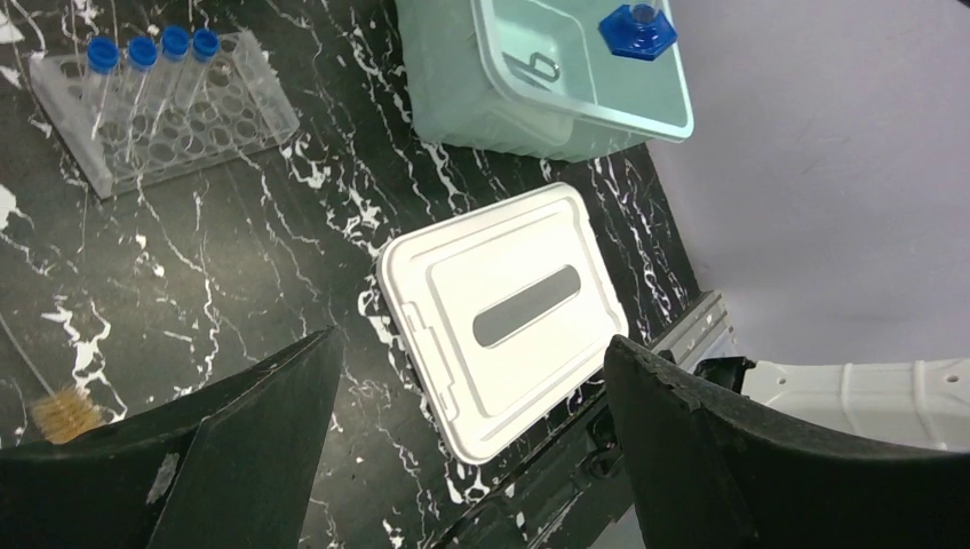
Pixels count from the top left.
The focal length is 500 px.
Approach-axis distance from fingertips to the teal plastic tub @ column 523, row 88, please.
roughly 255 mm
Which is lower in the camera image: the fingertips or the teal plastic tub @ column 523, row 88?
the fingertips
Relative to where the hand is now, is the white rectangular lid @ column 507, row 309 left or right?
right
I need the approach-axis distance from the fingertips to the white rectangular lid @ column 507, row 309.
roughly 208 mm
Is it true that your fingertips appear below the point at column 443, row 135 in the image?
yes
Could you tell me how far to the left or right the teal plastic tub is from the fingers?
37 mm to the right
